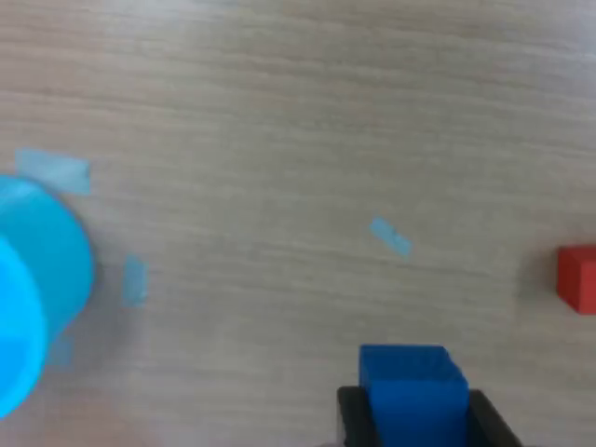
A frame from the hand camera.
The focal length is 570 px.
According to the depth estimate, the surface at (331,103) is 25 cm from the camera.
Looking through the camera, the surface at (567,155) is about 26 cm away.
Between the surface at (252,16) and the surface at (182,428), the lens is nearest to the surface at (252,16).
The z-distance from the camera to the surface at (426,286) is 28 cm.
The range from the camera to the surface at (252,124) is 26 cm.
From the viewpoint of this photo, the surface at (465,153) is 26 cm away.
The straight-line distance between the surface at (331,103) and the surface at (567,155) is 11 cm.
